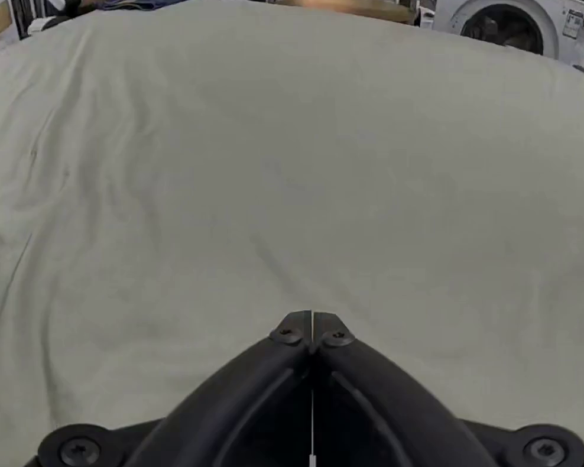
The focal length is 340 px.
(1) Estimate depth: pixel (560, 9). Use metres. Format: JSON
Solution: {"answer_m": 0.751}
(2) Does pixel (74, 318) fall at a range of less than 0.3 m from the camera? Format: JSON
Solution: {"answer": true}
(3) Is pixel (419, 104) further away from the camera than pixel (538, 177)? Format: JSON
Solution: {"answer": true}
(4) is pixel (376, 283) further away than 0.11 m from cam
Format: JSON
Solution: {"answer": true}
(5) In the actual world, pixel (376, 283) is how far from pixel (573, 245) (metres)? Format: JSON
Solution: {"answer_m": 0.191}
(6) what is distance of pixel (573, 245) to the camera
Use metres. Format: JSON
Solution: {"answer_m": 0.229}
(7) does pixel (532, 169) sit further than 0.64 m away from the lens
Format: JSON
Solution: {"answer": false}
